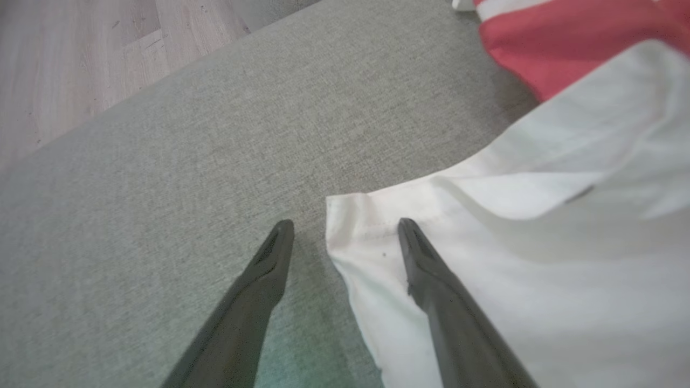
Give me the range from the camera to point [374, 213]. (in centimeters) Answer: approximately 11.5 cm
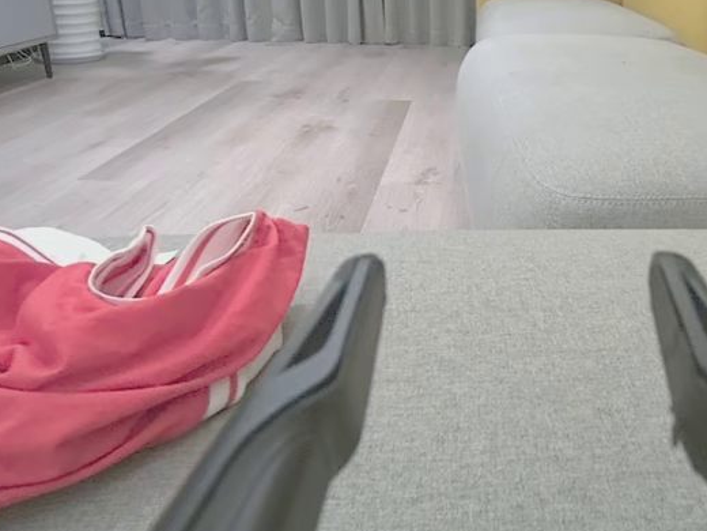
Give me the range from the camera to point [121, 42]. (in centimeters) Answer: approximately 376.3 cm
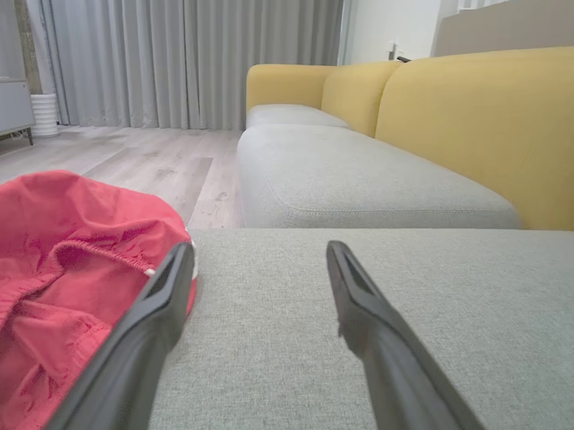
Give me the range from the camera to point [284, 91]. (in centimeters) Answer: approximately 282.4 cm
